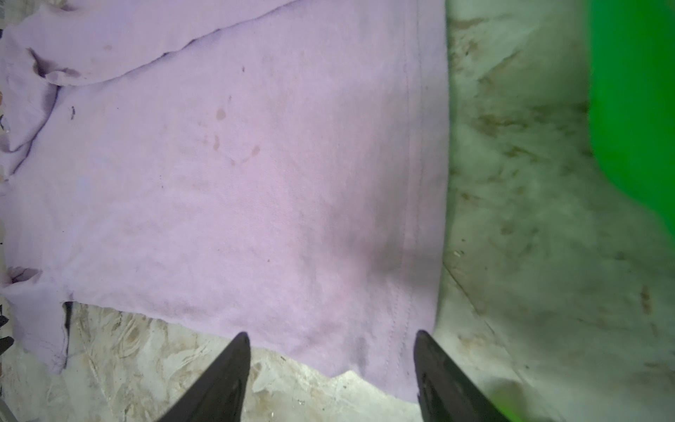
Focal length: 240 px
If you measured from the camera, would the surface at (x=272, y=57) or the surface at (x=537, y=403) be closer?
the surface at (x=537, y=403)
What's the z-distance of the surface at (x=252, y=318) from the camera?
16.4 cm
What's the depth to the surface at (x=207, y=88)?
18.1 cm
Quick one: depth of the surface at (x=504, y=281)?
10.4 cm
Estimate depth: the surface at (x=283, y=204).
15.1 cm
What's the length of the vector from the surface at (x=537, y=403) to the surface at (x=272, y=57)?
21.7 cm
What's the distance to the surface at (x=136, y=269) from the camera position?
22.9 cm
